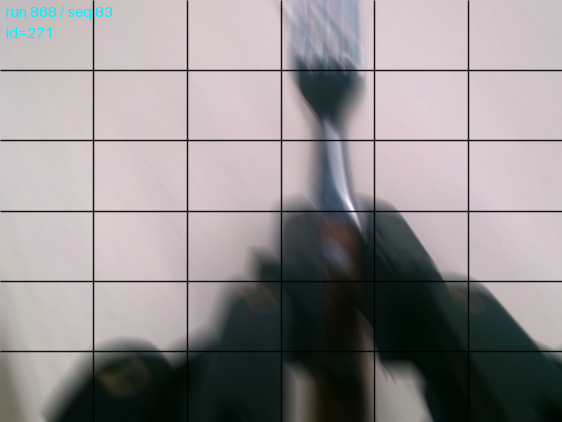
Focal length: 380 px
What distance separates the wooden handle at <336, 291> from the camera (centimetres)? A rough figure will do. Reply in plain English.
Approximately 9 centimetres.
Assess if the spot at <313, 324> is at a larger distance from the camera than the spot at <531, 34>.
no
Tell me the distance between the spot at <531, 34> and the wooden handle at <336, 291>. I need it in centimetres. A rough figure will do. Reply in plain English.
It comes to 14 centimetres.
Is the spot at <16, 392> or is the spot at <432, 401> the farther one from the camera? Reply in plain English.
My answer is the spot at <16, 392>.
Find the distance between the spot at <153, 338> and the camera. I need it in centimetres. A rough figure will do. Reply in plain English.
10 centimetres or so.
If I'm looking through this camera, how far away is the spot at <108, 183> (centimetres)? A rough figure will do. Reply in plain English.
I'd estimate 12 centimetres.
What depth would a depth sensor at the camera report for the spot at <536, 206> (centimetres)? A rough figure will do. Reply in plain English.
Depth: 12 centimetres.
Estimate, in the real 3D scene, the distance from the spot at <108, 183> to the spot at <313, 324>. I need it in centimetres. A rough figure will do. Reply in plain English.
8 centimetres or so.
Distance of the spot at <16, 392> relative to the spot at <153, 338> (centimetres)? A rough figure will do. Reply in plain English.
approx 3 centimetres
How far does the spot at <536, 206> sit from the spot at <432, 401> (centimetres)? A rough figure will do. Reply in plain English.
It comes to 9 centimetres.
